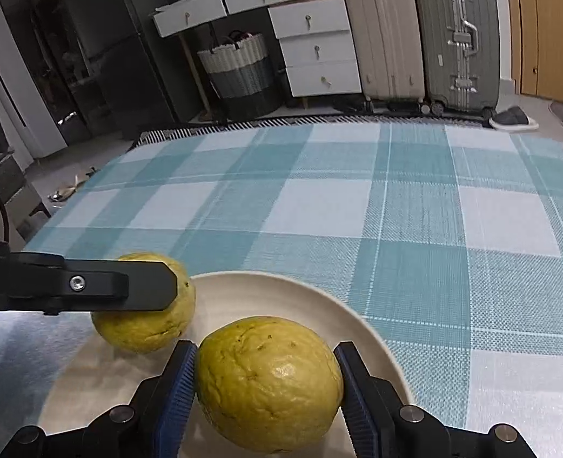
The distance from the camera to the basket at column 239, row 69 is 6 feet.
The depth of the spot at pixel column 132, row 133 minus the depth of the teal-and-white checked cloth at column 466, row 247 comes out to 7 feet.
The camera is separated from the spot at pixel column 79, row 107 by 8 feet.
Relative to the camera, the spot at pixel column 289, row 25 sits at a depth of 5 feet.
Looking at the spot at pixel column 221, row 444 and the spot at pixel column 3, row 114, the camera sits closer to the spot at pixel column 221, row 444.
